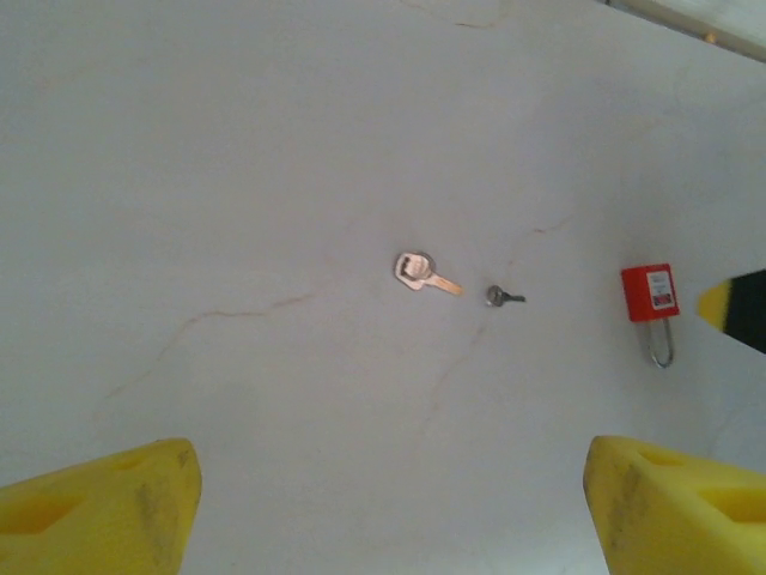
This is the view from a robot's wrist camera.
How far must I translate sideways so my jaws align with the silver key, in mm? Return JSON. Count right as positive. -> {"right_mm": 18}
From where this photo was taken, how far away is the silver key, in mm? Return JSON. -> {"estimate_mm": 312}
